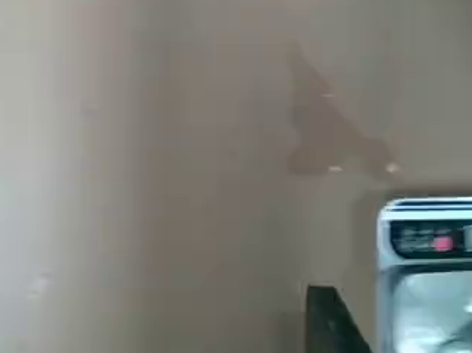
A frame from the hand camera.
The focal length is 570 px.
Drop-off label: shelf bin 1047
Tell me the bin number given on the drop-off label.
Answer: Bin 1047
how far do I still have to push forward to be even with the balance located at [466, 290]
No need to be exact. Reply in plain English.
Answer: About 12 inches, forward only.
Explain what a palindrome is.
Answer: A palindrome is a word or phrase that reads the same forwards and backwards, such as "level".
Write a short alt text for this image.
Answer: A silver device with a black panel sits at the edge of a smooth, brownish-grey surface.
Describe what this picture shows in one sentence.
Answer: A blurry close view of a plain beige-grey surface with a wet-looking patch, a silver device with a black panel and a pink-red spot at the right edge, and a dark pointed shape at the bottom.
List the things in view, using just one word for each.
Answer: Surface, patch, device, gripper
